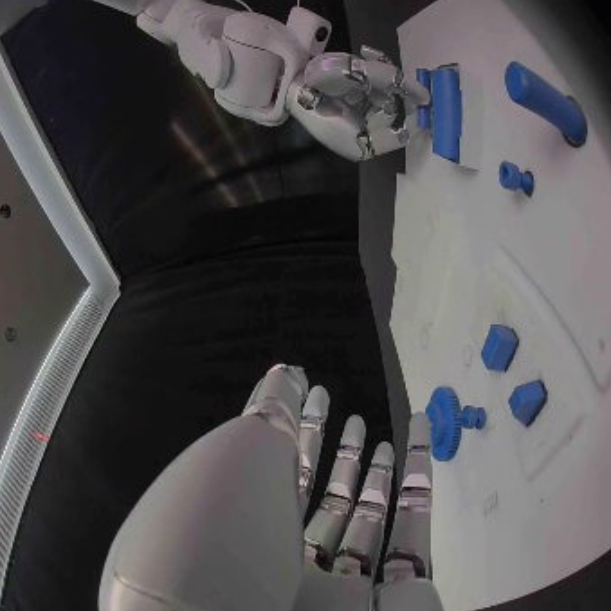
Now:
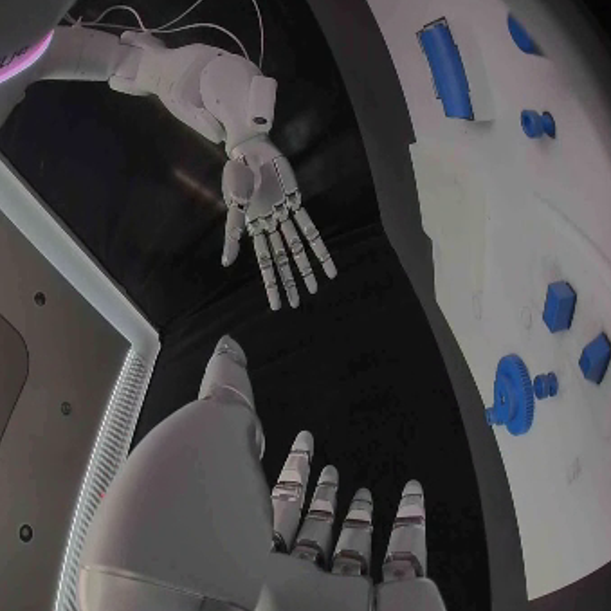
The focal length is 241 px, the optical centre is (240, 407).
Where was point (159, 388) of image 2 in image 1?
[110, 337]
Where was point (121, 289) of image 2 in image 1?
[90, 225]
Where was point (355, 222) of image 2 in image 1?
[334, 234]
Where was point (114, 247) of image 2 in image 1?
[92, 181]
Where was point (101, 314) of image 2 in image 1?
[65, 245]
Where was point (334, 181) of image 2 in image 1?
[323, 188]
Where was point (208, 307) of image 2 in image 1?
[173, 269]
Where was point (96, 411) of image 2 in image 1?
[41, 345]
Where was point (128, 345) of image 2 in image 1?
[86, 284]
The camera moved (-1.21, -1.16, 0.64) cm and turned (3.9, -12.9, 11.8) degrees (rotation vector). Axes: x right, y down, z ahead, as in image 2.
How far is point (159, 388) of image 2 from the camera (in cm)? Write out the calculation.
In image 1: (110, 337)
Lens distortion: too large to triangulate
Estimated depth ≈ 147.1 cm
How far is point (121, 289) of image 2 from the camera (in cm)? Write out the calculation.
In image 1: (90, 225)
Lens distortion: too large to triangulate
Estimated depth ≈ 149.6 cm
